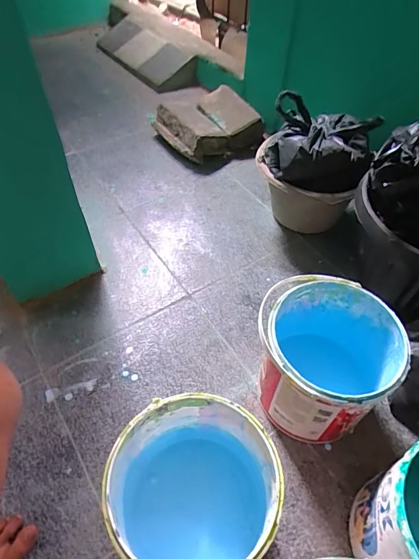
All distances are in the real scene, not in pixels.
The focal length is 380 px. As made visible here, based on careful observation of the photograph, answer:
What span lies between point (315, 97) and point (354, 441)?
101.1 centimetres

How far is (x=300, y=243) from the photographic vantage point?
0.88m

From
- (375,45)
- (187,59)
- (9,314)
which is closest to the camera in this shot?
(9,314)

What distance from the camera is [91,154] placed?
1104 millimetres

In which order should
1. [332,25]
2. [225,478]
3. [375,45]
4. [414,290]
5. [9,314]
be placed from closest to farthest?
[225,478] → [414,290] → [9,314] → [332,25] → [375,45]

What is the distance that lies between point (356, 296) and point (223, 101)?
74.5 centimetres

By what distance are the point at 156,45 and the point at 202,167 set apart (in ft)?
2.00

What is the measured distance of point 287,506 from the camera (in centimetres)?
54.9

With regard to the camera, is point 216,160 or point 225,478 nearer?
point 225,478

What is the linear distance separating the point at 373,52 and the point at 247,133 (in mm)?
443

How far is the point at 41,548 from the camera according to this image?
20.27 inches

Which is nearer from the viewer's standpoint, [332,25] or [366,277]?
[366,277]

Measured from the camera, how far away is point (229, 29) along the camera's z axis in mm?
1318

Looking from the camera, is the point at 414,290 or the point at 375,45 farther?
the point at 375,45

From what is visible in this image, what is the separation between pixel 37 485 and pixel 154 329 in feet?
1.01

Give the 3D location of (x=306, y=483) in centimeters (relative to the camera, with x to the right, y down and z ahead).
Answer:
(14.3, 30.1, 56.9)

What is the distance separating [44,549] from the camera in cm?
51.4

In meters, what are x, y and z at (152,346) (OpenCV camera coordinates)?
(-0.106, 0.123, 0.711)

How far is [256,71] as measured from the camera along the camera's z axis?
107.3cm

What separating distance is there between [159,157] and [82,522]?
0.86 m

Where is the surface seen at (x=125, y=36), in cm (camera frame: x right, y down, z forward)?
(-32.6, -94.4, 149.5)

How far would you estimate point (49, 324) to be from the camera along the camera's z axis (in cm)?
73.6

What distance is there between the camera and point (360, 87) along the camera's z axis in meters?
1.20
